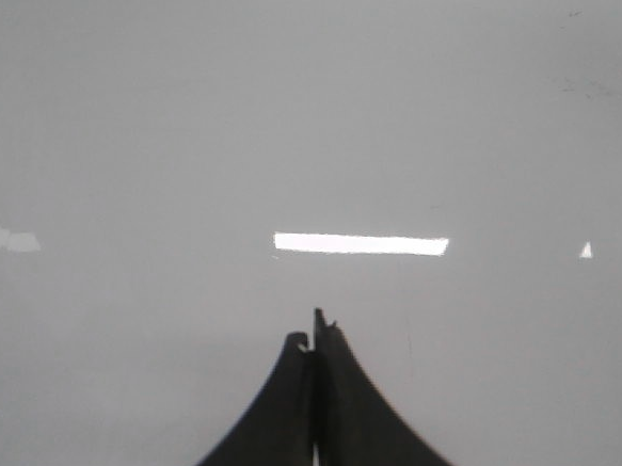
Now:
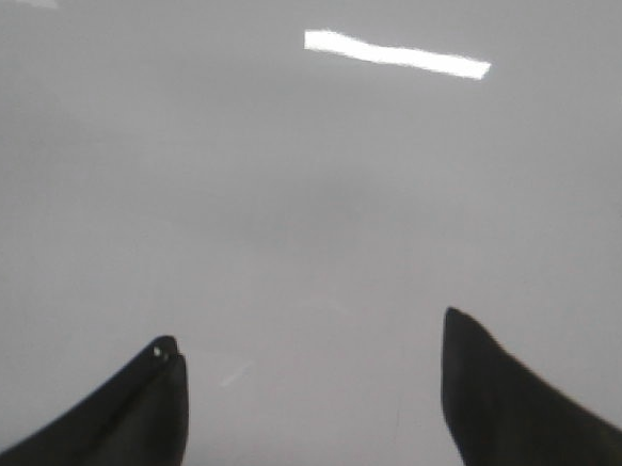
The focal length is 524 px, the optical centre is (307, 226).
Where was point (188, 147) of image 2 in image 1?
[160, 89]
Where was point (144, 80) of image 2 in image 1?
[118, 38]
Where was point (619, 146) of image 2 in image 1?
[541, 31]
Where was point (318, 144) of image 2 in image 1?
[279, 69]
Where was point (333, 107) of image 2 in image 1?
[287, 36]
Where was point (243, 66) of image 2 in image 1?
[205, 15]
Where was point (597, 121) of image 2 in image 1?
[516, 14]
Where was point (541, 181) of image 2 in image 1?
[484, 70]
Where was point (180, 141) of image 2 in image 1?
[152, 84]
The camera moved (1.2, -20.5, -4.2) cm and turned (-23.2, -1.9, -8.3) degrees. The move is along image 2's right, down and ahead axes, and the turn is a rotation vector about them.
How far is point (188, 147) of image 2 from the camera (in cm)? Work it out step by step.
Match in image 1: (160, 89)
Lens distortion: small
Corrected for the turn = (160, 89) rotated by (23.2, 1.9, 8.3) degrees = (191, -203)
Parallax in y = -203 - 147 = -350 px
Pixels from centre = -203 - 226 = -429 px
Depth = (focal length × move down - pixels from centre × move ahead) / parallax = (524 × (-20.5) - (-429) × (-4.2)) / (-350) = (-10742 - 1801.8) / (-350) = -12543.8 / (-350) = 35.8 cm
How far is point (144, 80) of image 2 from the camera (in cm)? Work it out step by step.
Match in image 1: (118, 38)
Lens distortion: small
Corrected for the turn = (118, 38) rotated by (23.2, 1.9, 8.3) degrees = (140, -292)
Parallax in y = -292 - 80 = -372 px
Pixels from centre = -292 - 226 = -518 px
Depth = (focal length × move down - pixels from centre × move ahead) / parallax = (524 × (-20.5) - (-518) × (-4.2)) / (-372) = (-10742 - 2175.6) / (-372) = -12917.6 / (-372) = 34.7 cm
